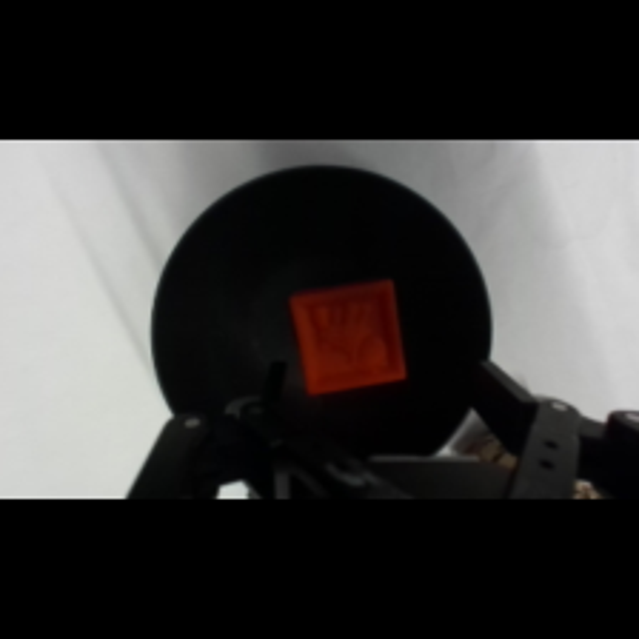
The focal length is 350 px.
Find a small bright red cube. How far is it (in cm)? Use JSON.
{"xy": [349, 338], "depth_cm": 19.1}
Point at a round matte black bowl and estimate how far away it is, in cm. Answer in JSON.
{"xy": [215, 286], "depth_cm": 21.1}
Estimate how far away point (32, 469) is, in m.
0.257
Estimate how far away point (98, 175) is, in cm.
22.6
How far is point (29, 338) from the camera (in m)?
0.243
